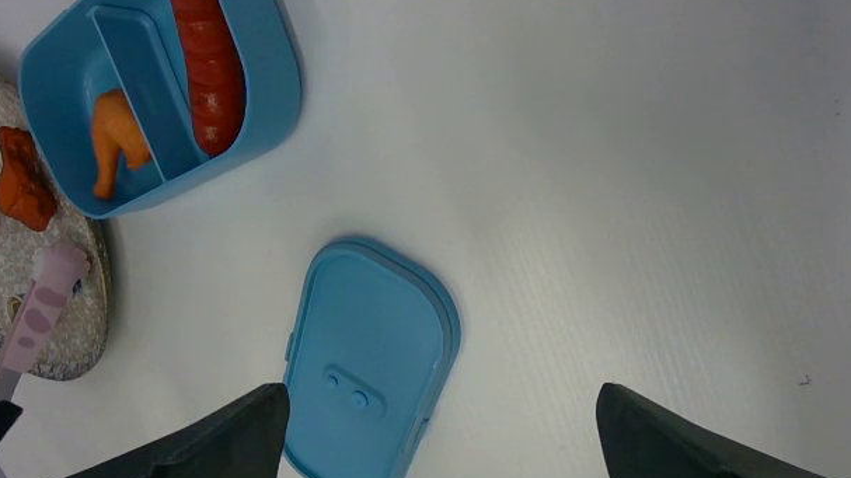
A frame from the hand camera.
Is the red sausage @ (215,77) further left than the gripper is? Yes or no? yes
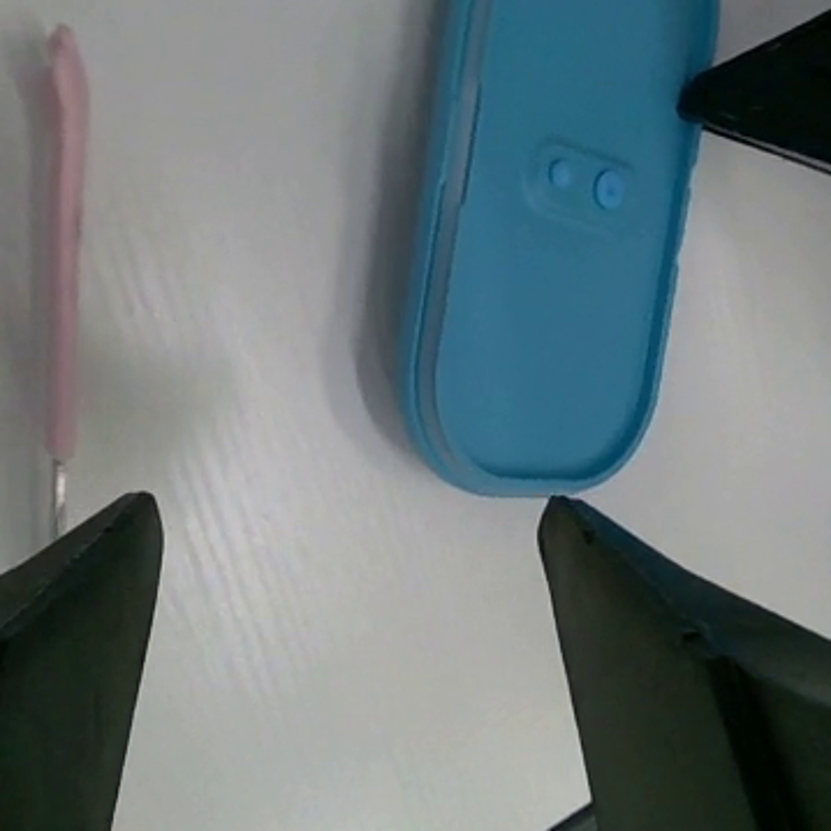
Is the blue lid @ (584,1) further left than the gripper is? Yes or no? no
